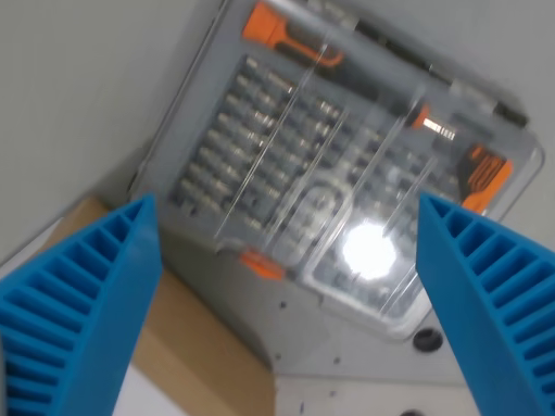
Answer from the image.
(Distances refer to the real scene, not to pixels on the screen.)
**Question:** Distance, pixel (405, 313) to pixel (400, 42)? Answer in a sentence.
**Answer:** Taking depth into account, pixel (405, 313) and pixel (400, 42) are 0.144 m apart.

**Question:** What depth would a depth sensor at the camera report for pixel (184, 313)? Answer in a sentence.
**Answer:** The camera is separated from pixel (184, 313) by 0.352 m.

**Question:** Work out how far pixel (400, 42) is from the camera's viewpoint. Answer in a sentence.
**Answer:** The distance between the lens and pixel (400, 42) is 0.317 m.

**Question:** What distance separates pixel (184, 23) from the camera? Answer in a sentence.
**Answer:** From where the picture was taken, pixel (184, 23) is about 0.317 m away.

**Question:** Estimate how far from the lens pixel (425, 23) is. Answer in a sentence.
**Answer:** From where the picture was taken, pixel (425, 23) is about 0.318 m away.

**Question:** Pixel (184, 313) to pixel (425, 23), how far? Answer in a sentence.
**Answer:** Pixel (184, 313) and pixel (425, 23) sit about 0.193 m from each other.

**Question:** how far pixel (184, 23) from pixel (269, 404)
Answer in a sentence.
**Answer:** A straight line from pixel (184, 23) to pixel (269, 404) would be 0.212 m long.

